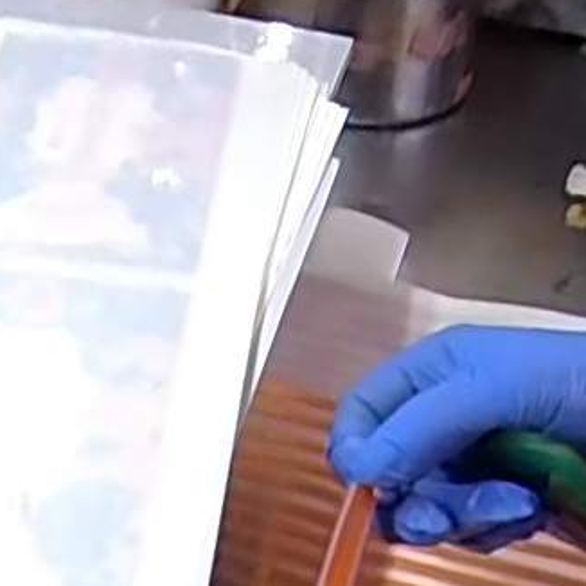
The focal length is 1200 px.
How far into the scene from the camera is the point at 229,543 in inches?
18.19

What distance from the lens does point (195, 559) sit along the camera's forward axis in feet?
1.02

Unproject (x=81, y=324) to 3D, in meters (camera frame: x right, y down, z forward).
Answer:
(-0.066, 0.010, 0.372)

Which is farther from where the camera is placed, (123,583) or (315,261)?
(315,261)

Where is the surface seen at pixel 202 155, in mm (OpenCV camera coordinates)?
(-33, -50, 438)

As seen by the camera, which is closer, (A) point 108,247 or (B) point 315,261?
(A) point 108,247

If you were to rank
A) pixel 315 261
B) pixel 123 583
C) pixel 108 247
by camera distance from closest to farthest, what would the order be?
1. pixel 123 583
2. pixel 108 247
3. pixel 315 261

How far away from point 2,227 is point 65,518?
5.02 inches

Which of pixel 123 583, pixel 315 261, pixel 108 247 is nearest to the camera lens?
pixel 123 583

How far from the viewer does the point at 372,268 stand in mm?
589

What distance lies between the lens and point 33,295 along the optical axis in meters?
0.38

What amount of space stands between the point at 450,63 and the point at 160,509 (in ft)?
1.43

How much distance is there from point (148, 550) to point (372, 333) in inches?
10.66

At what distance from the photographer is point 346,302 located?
57.1 centimetres

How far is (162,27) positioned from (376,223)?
172mm

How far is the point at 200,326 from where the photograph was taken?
1.244 feet

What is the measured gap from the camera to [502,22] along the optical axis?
0.80m

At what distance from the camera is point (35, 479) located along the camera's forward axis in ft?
1.05

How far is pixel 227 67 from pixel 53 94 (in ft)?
0.23

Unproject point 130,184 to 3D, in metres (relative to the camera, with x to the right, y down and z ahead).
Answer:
(-0.056, -0.038, 0.417)

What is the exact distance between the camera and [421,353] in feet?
1.24

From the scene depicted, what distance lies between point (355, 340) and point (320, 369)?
0.03 metres
